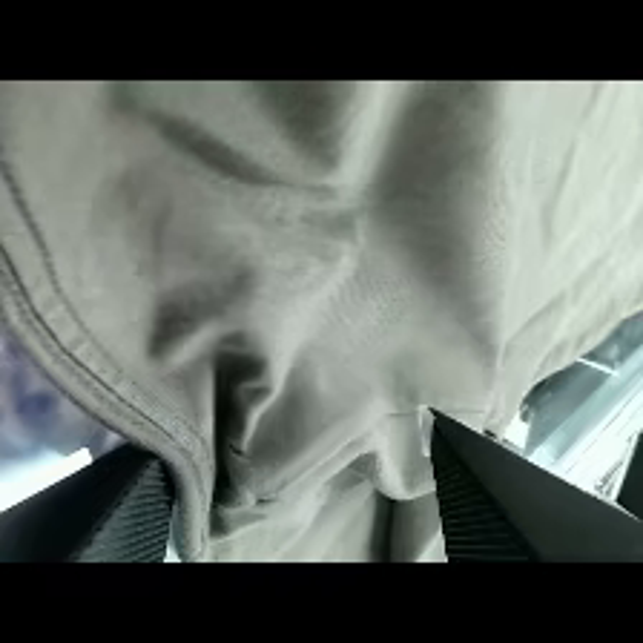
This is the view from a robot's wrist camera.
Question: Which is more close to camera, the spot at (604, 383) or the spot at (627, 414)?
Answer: The spot at (604, 383).

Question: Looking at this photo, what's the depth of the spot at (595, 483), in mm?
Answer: 605 mm.

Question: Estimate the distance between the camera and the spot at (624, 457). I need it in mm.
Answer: 674 mm.

